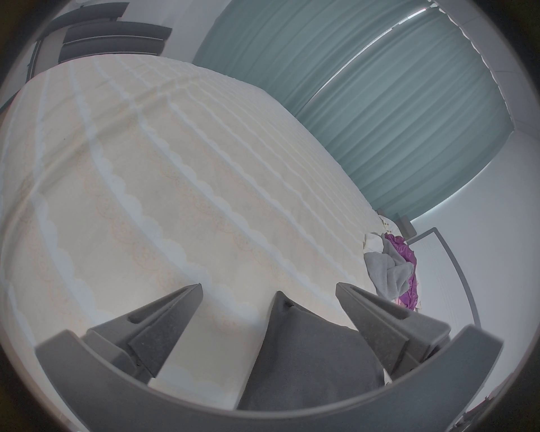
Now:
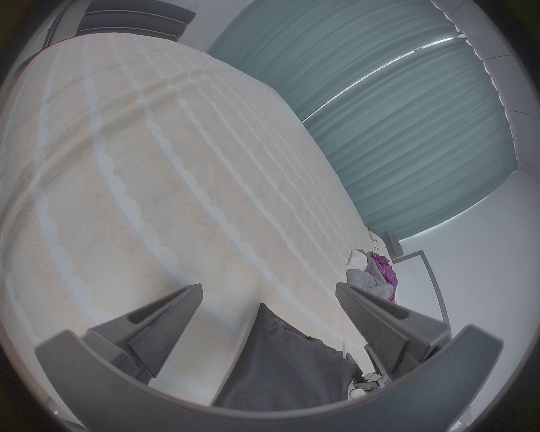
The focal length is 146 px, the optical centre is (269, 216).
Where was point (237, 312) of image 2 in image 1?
[255, 304]
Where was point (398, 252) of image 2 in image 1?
[412, 232]
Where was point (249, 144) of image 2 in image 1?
[245, 138]
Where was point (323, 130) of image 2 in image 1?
[316, 121]
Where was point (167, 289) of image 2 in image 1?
[174, 283]
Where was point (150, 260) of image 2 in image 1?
[155, 254]
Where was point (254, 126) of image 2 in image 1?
[248, 122]
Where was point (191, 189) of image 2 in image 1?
[192, 182]
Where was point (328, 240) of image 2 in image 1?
[340, 224]
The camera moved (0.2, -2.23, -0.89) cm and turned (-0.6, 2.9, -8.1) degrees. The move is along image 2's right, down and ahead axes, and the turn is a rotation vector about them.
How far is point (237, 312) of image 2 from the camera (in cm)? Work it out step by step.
Same point in image 1: (255, 304)
Lens distortion: too large to triangulate
Estimated depth ~ 13.7 cm
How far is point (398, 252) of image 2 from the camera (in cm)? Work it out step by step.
Same point in image 1: (412, 232)
Lens distortion: too large to triangulate
Estimated depth ~ 121.3 cm
